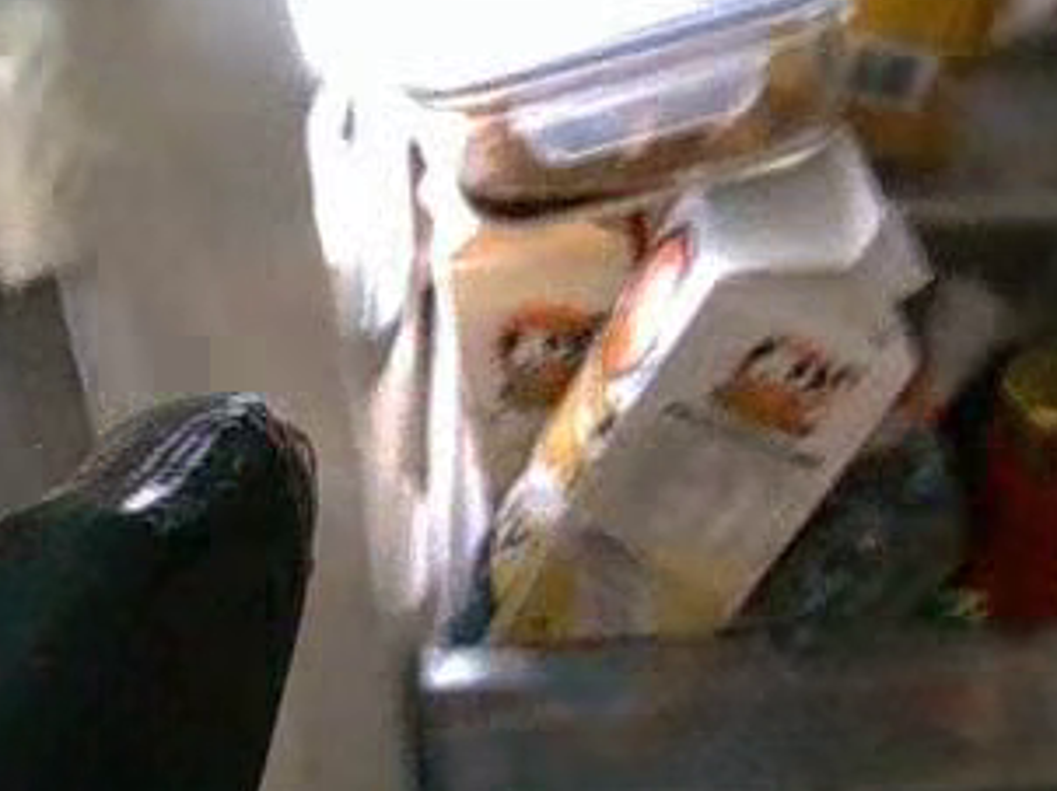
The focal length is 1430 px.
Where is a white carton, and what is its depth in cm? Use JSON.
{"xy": [747, 365], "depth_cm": 40.8}
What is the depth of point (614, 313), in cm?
46.9
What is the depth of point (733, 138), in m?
0.409
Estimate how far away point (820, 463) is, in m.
0.428
